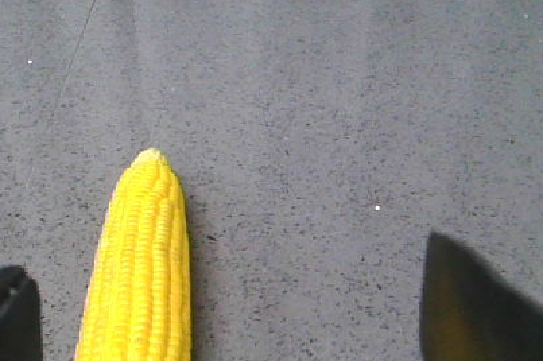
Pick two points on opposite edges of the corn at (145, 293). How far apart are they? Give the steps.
True size ≈ 4.9 cm
Edges: (88, 288), (191, 297)
Size in pixels = √((191 - 88)² + (297 - 288)²) = 103 px
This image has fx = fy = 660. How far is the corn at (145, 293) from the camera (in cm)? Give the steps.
Depth = focal length × true size / size in pixels = 660 × 4.9 / 103 = 31.4 cm
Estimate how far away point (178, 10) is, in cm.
65.7
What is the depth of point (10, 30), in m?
0.624
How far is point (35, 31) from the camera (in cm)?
62.0
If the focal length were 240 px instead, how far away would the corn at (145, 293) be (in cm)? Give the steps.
Depth = focal length × true size / size in pixels = 240 × 4.9 / 103 = 11.4 cm
